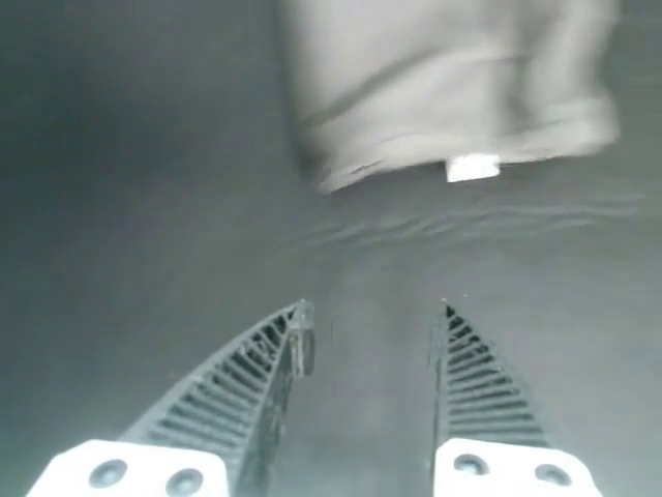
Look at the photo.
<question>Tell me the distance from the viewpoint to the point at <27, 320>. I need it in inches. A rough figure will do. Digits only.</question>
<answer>11</answer>
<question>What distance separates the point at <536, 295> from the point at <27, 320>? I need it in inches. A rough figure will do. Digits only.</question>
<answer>12</answer>
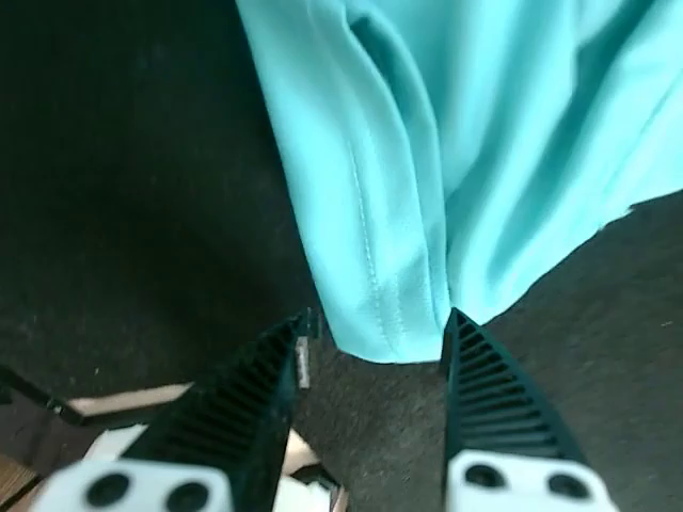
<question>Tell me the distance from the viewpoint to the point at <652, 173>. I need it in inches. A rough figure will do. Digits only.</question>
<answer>6</answer>
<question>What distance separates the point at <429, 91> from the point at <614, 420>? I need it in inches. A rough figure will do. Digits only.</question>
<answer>6</answer>
